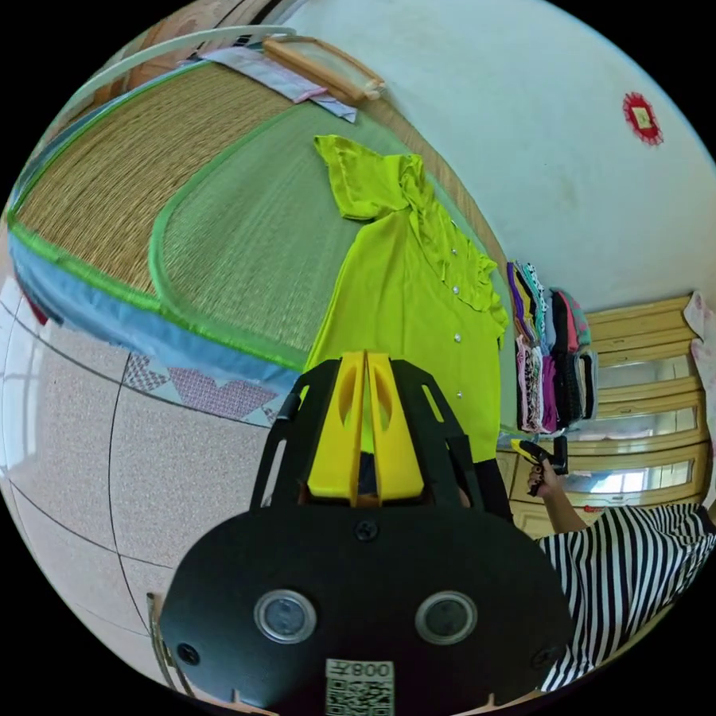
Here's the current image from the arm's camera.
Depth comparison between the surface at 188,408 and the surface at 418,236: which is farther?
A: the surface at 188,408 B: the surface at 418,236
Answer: A
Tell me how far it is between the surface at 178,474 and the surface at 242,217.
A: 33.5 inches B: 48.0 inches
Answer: A
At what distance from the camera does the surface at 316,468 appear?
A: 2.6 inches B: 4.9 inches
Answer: A
